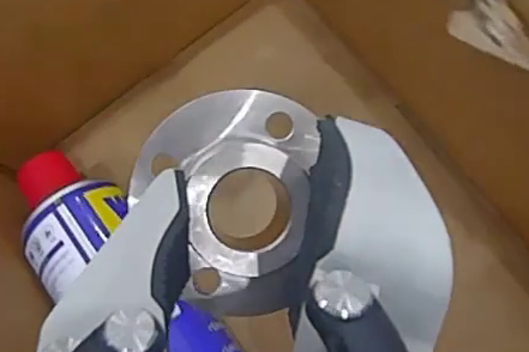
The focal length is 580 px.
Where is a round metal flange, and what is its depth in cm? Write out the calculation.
Location: (228, 131)
Edges: (211, 312), (231, 91)
Span in pixels = √((231 - 211)² + (312 - 91)²) = 222 px
Real span ≈ 4.9 cm
Depth = focal length · real span / span in pixels = 580 · 4.9 / 222 = 12.8 cm
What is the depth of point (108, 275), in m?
0.097
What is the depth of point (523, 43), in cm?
16.5
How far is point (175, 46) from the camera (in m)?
0.357
